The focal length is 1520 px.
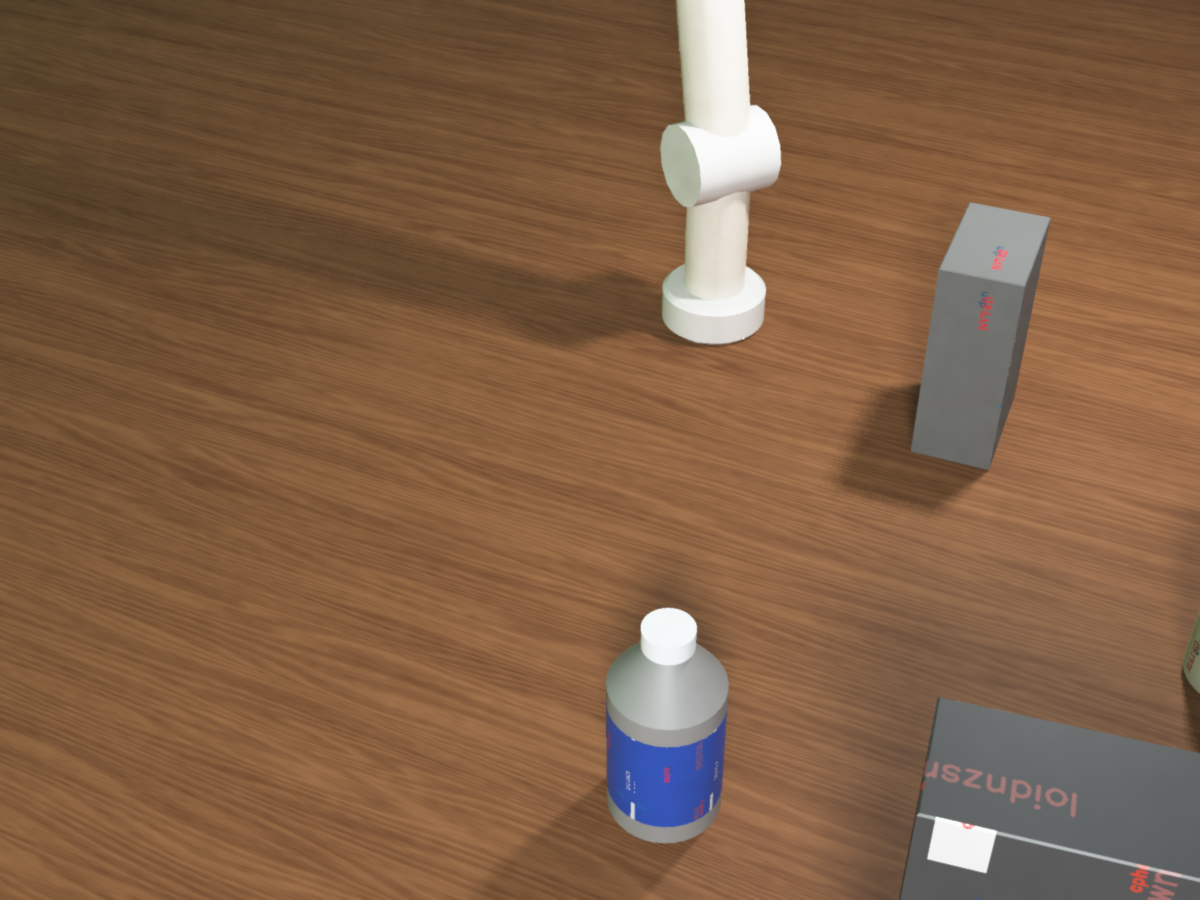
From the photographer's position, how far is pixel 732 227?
122.0 centimetres

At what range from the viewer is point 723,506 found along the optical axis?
1.110 meters

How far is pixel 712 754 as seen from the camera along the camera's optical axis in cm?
84.7

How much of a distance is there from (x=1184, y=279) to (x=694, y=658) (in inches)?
29.38

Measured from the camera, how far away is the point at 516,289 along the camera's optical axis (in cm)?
134.0

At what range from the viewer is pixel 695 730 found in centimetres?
82.2

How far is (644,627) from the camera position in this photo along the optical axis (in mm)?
817

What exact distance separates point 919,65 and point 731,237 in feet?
1.925

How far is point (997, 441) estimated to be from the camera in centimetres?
115.1

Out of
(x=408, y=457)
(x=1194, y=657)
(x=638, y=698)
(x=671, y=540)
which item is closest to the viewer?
(x=638, y=698)

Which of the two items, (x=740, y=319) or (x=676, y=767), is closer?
(x=676, y=767)

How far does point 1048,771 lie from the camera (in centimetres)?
55.5

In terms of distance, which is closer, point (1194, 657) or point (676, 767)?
point (676, 767)

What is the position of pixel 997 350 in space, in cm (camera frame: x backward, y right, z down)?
(-107.5, 28.1, -7.0)

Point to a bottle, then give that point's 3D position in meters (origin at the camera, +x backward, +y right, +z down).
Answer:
(665, 731), at (-0.818, 0.035, 0.152)

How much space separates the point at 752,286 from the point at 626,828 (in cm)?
54.2

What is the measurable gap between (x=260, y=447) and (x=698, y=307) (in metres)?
0.371

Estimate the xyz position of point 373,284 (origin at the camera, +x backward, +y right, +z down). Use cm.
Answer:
(-134.8, -20.1, -14.7)
